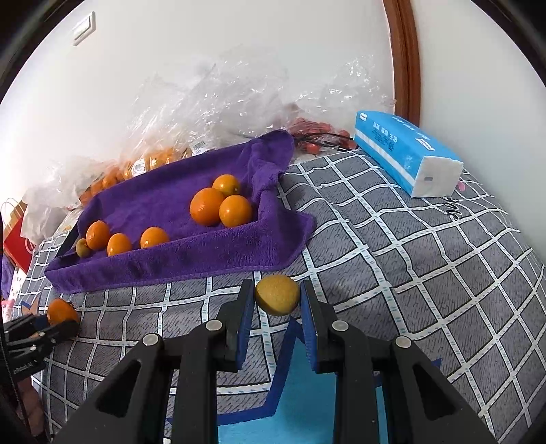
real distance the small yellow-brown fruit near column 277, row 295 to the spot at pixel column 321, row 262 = 7 centimetres
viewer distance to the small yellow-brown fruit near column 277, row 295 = 11 centimetres
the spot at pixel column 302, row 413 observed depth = 8 centimetres
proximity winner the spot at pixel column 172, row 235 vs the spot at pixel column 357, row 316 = The spot at pixel column 357, row 316
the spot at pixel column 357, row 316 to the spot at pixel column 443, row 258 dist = 10 centimetres
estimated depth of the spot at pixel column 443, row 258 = 14 centimetres
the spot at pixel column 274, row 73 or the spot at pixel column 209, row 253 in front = The spot at pixel column 209, row 253
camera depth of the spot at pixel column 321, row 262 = 16 centimetres
